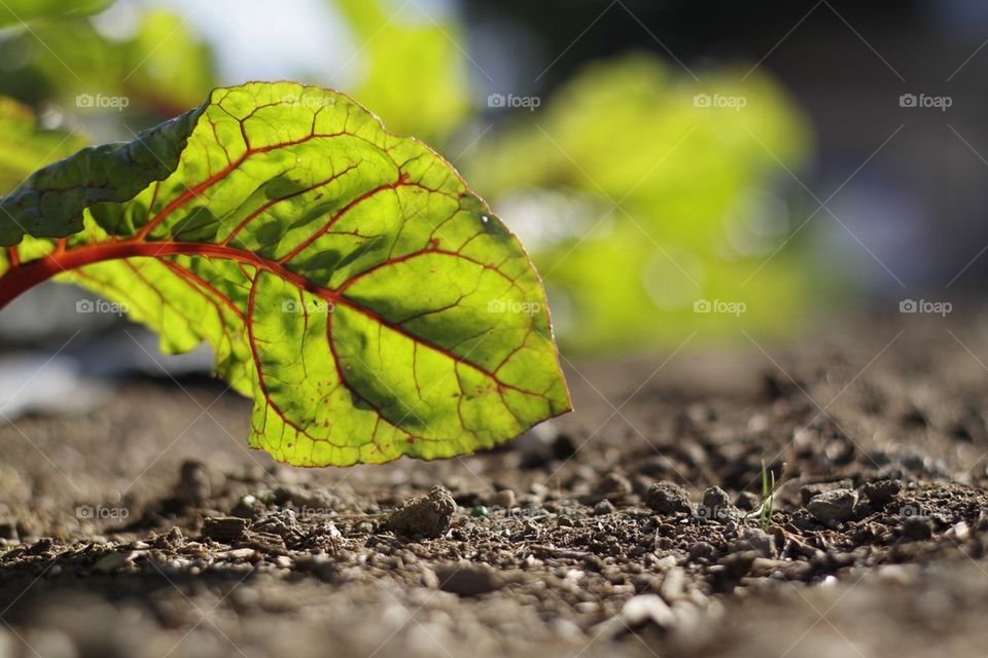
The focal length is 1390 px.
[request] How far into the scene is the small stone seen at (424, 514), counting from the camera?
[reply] about 37.1 cm
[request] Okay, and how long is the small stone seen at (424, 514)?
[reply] about 2.0 cm
